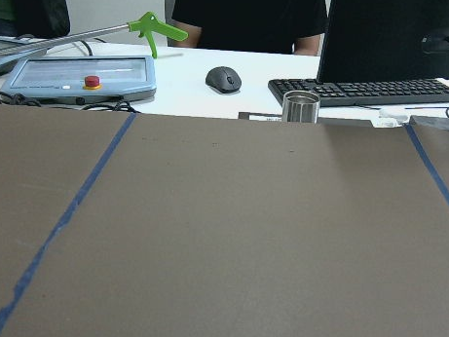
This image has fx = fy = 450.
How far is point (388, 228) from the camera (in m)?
0.45
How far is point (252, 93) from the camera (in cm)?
101.8
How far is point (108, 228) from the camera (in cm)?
42.1
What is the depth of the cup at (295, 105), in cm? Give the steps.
Actual size ≈ 5.6 cm
Endpoints: (282, 105), (318, 107)
Apparent size = √((318 − 282)² + (107 − 105)²) = 36 px
Depth = focal length × actual size / apparent size = 450 × 5.6 / 36 = 70.0 cm
